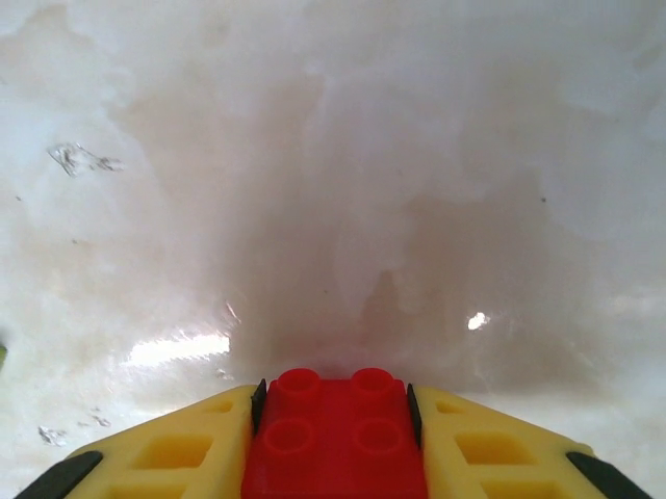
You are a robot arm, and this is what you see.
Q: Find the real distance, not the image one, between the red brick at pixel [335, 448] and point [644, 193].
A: ~0.083 m
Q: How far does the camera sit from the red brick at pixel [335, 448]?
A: ~0.075 m
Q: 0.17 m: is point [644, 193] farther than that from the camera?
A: no
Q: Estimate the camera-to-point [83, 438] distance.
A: ~0.112 m
